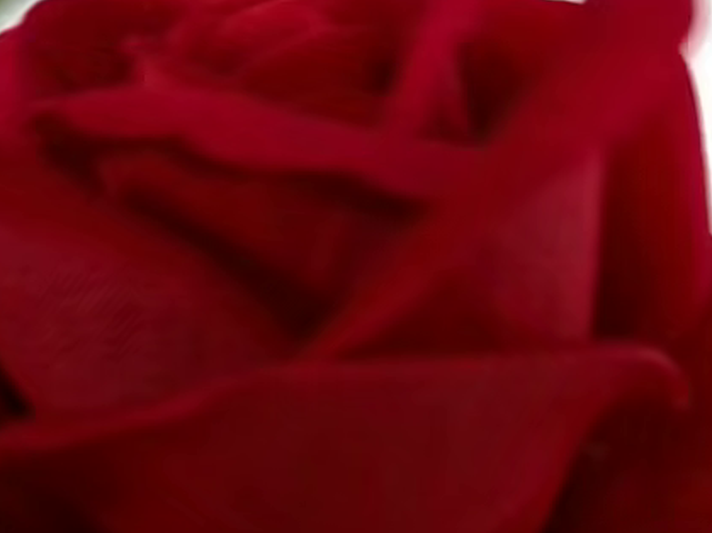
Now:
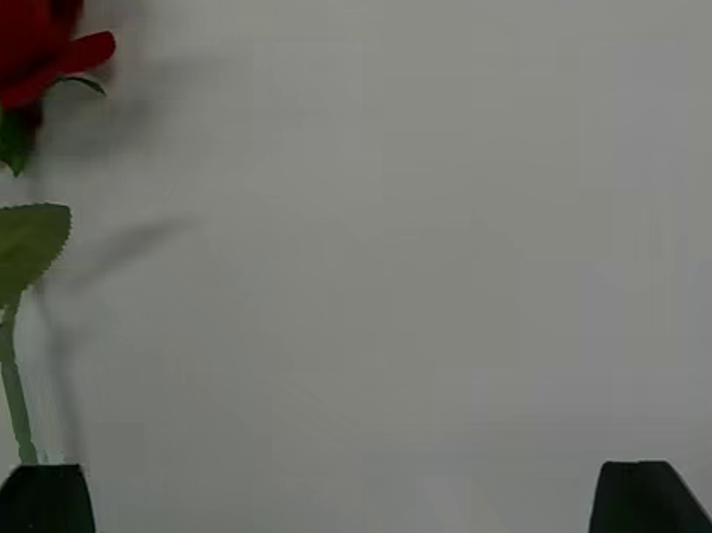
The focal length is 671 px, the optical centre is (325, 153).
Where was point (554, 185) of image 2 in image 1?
out of view
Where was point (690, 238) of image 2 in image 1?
out of view
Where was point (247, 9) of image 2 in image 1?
out of view
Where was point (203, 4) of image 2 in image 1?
out of view
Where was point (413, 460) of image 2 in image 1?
out of view
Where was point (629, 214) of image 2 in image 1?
out of view
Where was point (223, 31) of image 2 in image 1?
out of view
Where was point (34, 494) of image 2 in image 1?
on the gripper
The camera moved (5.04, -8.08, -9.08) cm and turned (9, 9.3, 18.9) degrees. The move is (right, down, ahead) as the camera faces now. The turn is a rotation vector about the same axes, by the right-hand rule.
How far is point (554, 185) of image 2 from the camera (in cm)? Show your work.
In image 1: out of view, so can't triangulate
Depth ≈ 20.2 cm
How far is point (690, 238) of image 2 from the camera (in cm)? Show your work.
In image 1: out of view, so can't triangulate
Depth ≈ 19.5 cm
